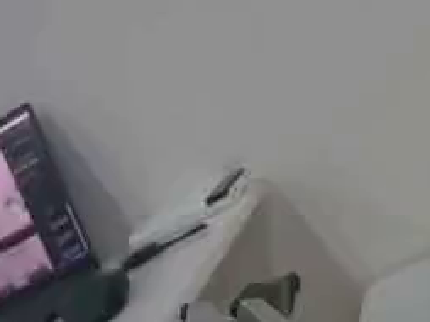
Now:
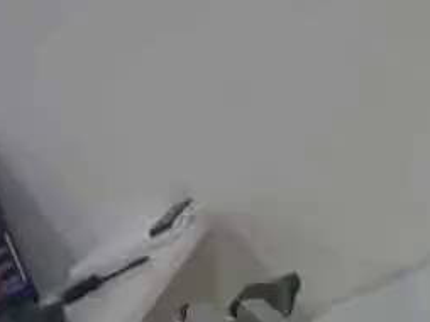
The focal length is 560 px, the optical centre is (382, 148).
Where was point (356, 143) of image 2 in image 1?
[409, 109]
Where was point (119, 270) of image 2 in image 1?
[177, 237]
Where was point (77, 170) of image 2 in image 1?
[132, 141]
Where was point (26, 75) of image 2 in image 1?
[82, 47]
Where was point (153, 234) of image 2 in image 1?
[209, 203]
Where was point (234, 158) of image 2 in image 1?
[286, 127]
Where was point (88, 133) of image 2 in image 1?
[143, 103]
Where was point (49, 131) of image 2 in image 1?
[105, 102]
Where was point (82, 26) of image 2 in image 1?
out of view
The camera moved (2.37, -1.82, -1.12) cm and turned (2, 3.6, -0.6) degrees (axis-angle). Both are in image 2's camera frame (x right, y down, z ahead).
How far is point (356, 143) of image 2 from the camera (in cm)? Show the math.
Same point in image 1: (409, 109)
Lens distortion: small
Corrected for the turn = (409, 109) rotated by (-2, -3.6, 0.6) degrees = (374, 129)
Shift in x = 374 - 356 = 18 px
Pixels from centre = 374 - 382 = -8 px
Depth = (focal length * move right - pixels from centre * move ahead) / shift = (560 * 2.37 - (-8) * (-1.12)) / 18 = (1327.2 - 8.96) / 18 = 1318.24 / 18 = 73.2 cm
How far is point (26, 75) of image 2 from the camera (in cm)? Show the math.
Same point in image 1: (82, 47)
Lens distortion: small
Corrected for the turn = (82, 47) rotated by (-2, -3.6, 0.6) degrees = (38, 60)
Shift in y = 60 - 75 = -15 px
Pixels from centre = 60 - 148 = -88 px
Depth = (focal length * move down - pixels from centre * move ahead) / shift = (560 * (-1.82) - (-88) * (-1.12)) / (-15) = (-1019.2 - 98.56) / (-15) = -1117.76 / (-15) = 74.5 cm
